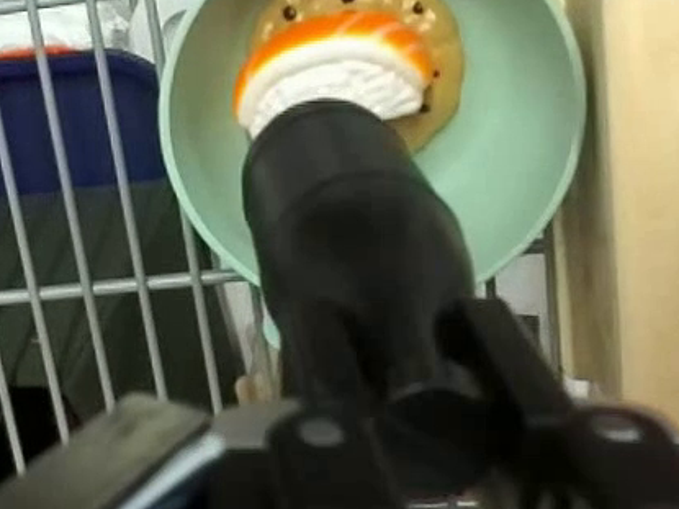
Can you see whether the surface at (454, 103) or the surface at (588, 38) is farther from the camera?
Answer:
Probably the surface at (454, 103).
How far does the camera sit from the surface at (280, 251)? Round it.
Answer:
Approximately 0.19 metres.
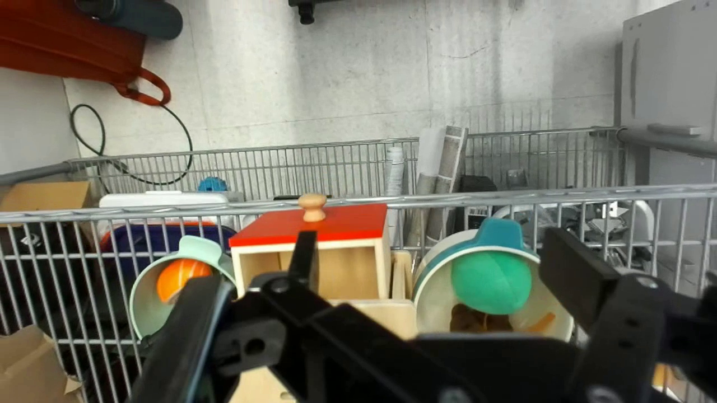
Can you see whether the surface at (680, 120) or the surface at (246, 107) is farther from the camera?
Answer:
Probably the surface at (246, 107).
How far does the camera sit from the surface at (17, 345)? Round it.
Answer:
Approximately 0.44 metres.
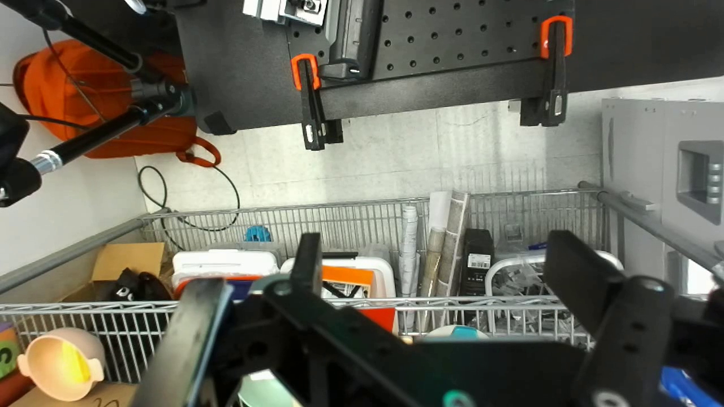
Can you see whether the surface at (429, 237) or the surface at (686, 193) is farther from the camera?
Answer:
Probably the surface at (429, 237).
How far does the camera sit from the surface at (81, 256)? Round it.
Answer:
Approximately 1.10 metres.
